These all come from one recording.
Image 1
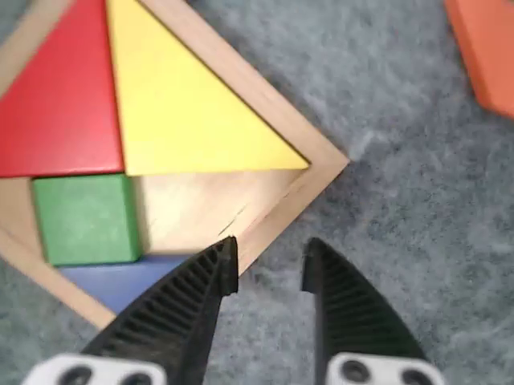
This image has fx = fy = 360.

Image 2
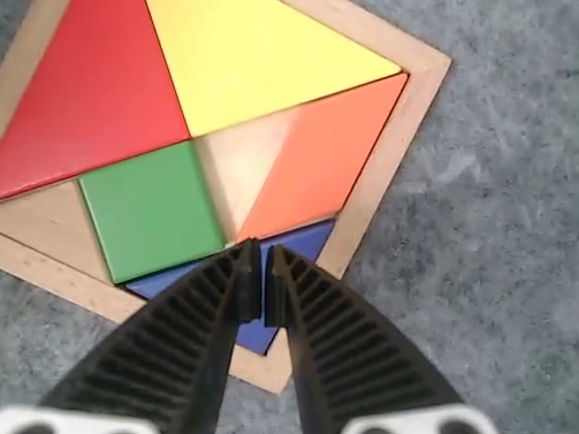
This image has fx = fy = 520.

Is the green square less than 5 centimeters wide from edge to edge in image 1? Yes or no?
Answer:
yes
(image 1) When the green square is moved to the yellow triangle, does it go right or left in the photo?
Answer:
right
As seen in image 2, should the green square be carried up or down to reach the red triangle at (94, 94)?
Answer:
up
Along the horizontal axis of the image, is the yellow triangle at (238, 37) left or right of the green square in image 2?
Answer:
right
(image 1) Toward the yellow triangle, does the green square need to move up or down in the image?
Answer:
up
